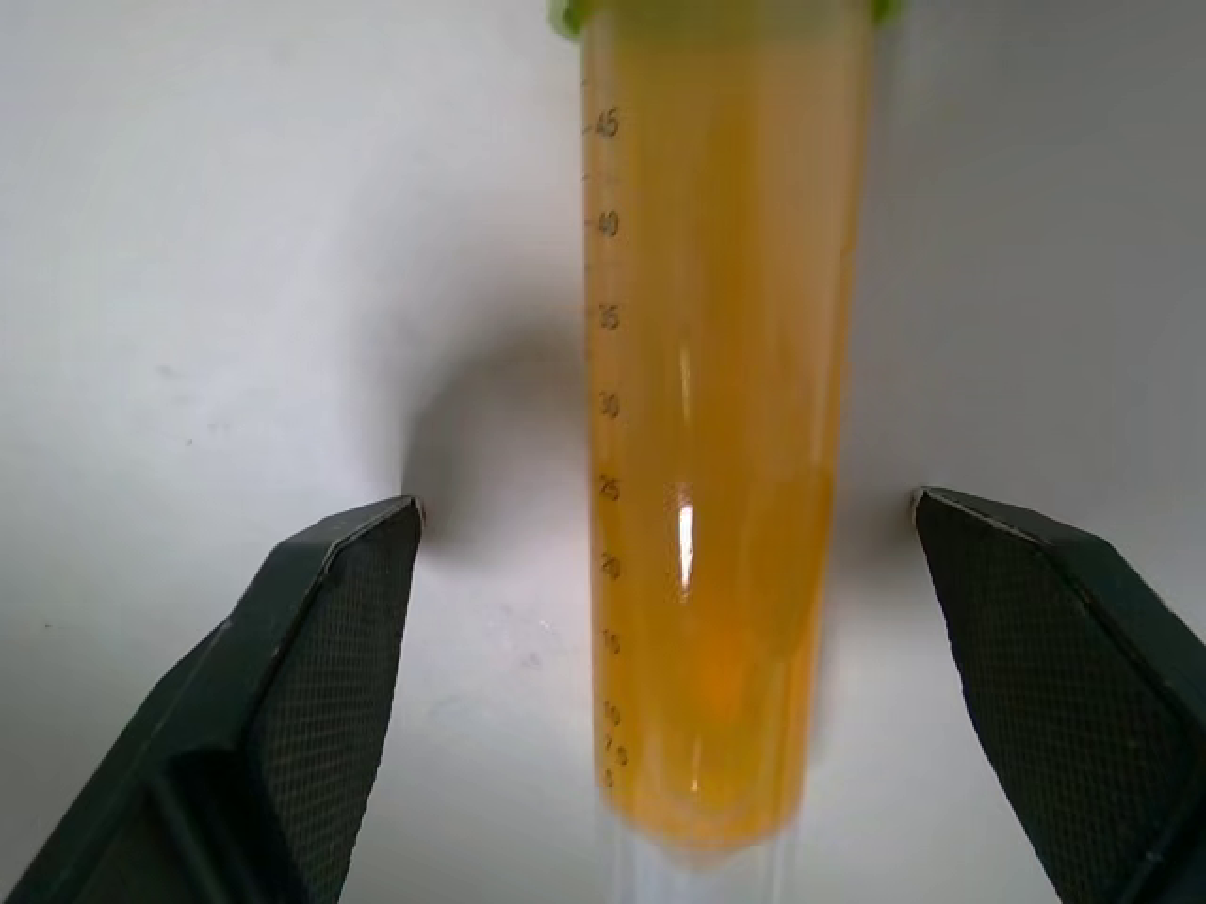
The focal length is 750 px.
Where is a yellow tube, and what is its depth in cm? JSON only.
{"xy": [713, 434], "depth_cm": 7.9}
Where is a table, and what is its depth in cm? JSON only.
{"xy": [227, 243], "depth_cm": 9.9}
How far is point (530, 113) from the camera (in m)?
0.093
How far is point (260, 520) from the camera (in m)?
0.111
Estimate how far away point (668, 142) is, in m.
0.071
